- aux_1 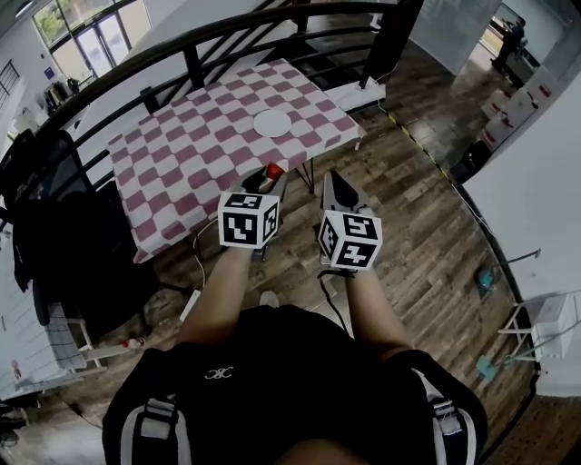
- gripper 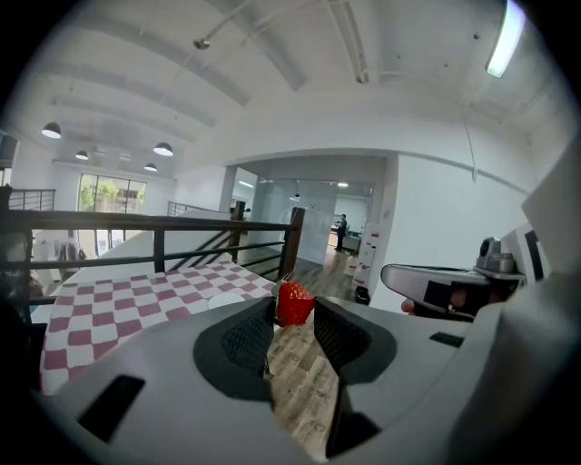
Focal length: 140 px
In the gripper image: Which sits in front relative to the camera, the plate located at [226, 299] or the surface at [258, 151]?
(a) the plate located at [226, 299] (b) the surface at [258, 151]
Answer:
a
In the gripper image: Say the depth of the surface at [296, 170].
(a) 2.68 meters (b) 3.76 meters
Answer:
b
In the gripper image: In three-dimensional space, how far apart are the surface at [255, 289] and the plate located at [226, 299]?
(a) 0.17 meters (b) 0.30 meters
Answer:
a
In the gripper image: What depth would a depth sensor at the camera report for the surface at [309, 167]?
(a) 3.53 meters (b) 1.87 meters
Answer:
a
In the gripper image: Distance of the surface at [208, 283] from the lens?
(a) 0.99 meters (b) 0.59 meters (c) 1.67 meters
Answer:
b
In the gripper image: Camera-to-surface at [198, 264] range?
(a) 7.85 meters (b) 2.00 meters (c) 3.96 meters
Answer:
b
